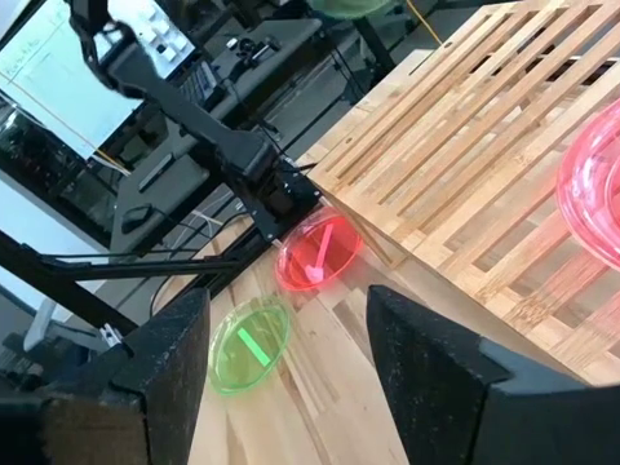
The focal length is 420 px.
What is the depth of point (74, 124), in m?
3.243
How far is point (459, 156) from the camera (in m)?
0.311
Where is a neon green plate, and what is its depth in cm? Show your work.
Pixel: (248, 344)
Opposite edges: (213, 384), (283, 304)
Size in the image = sqrt((283 - 213)^2 + (384 - 304)^2) = 106 px
True size ≈ 15.3 cm
Depth = focal length * true size / size in the image = 420 * 15.3 / 106 = 60.6 cm
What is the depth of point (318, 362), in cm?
50.5
